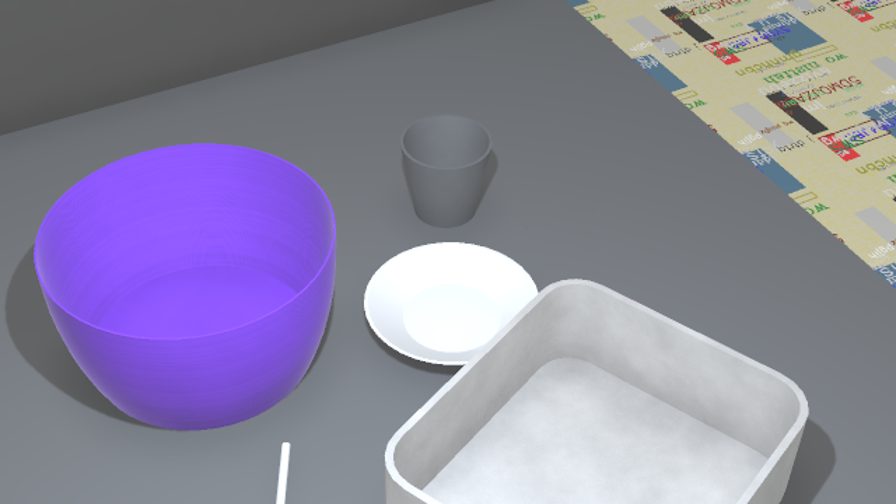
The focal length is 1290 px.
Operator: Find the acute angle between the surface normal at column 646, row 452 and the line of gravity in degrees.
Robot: 0 degrees.
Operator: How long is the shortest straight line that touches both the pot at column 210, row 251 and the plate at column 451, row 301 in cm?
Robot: 3.4 centimetres.
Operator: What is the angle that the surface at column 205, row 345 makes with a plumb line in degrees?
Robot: 1 degree.
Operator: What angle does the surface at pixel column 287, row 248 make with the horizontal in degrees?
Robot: 75 degrees.
